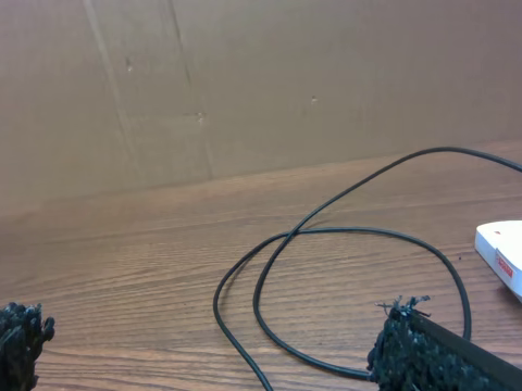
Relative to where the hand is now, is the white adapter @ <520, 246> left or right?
right
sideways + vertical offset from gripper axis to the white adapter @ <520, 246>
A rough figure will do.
right 25 centimeters and down 9 centimeters
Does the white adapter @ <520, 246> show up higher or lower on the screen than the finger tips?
higher
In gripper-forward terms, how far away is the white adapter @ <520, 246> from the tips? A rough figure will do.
18 centimeters
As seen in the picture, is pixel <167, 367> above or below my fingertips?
below
